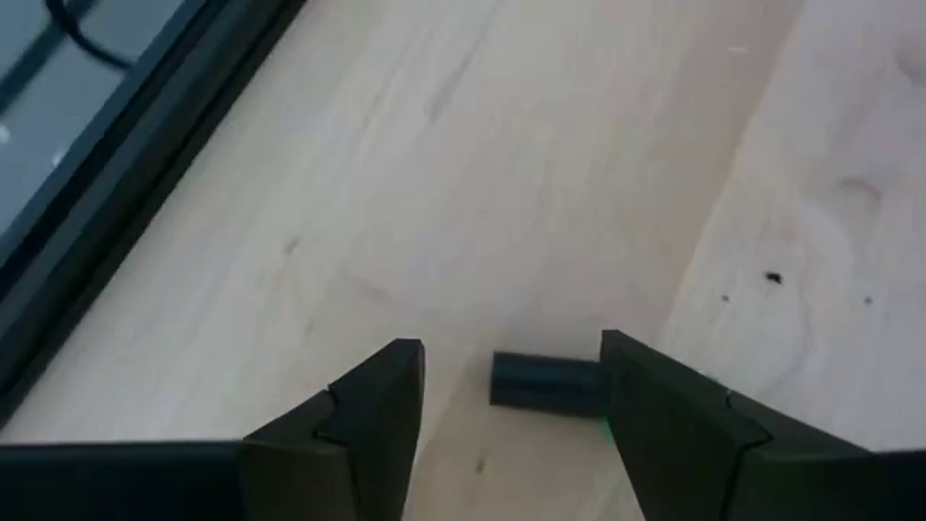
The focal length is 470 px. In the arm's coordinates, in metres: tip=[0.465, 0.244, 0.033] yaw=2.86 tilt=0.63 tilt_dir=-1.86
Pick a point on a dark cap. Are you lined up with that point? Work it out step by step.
Dark cap: at (544, 379)
Spot straight below the gripper: (502, 355)
Gap right in the picture ≈ 0.011 m
Gap up in the picture ≈ -0.006 m
Picture right, in the arm's axes = (cos(yaw), sin(yaw)) = (cos(2.86), sin(2.86)) = (-0.961, 0.278)
Picture up, in the arm's axes = (-sin(yaw), cos(yaw)) = (-0.278, -0.961)
Move = gap right × picture right + gap up × picture up = 0.011 × (-0.961, 0.278) + (-0.006) × (-0.278, -0.961) = (-0.009, 0.009) m
New position = tip + move = (0.465, 0.244) + (-0.009, 0.009) = (0.456, 0.253) m
Length of the move = √((-0.009)² + 0.009²) = 0.013 m
Lined up (within 0.02 m)? 0.013 < 0.02, so yes
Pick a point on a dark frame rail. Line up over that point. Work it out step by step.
Dark frame rail: at (87, 217)
Spot straight below the gripper: (502, 355)
Gap right in the picture ≈ -0.121 m
Gap up in the picture ≈ 0.039 m
Picture right, in the arm's axes = (cos(yaw), sin(yaw)) = (cos(2.86), sin(2.86)) = (-0.961, 0.278)
Picture up, in the arm's axes = (-sin(yaw), cos(yaw)) = (-0.278, -0.961)
Move = gap right × picture right + gap up × picture up = -0.121 × (-0.961, 0.278) + 0.039 × (-0.278, -0.961) = (0.105, -0.071) m
New position = tip + move = (0.465, 0.244) + (0.105, -0.071) = (0.570, 0.173) m
Length of the move = √(0.105² + (-0.071)²) = 0.127 m
Lined up already (within 0.02 m)? 0.127 ≥ 0.02, so no
